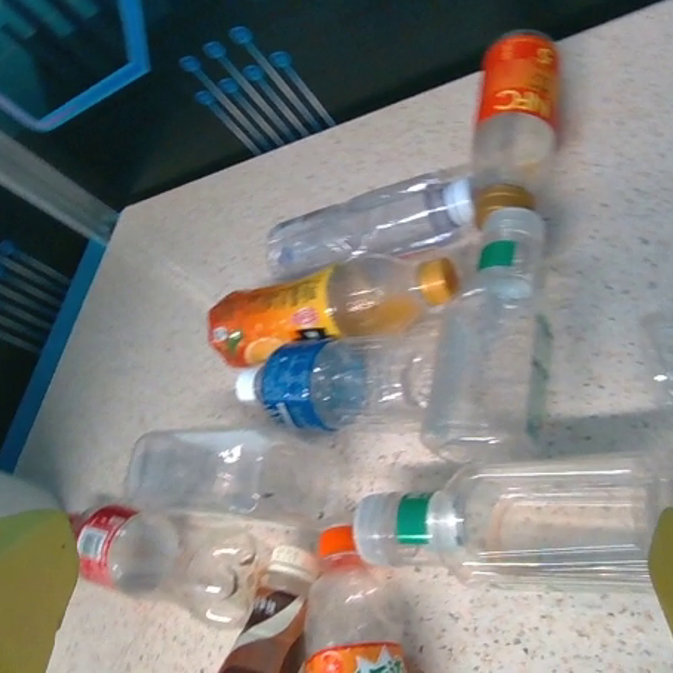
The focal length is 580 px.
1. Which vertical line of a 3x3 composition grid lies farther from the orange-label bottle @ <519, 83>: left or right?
left
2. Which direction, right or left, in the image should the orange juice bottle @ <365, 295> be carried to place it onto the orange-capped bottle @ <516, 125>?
right
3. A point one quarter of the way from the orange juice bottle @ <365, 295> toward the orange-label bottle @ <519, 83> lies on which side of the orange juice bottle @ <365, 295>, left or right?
right
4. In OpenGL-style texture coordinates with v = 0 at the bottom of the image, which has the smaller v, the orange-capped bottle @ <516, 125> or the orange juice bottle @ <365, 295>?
the orange juice bottle
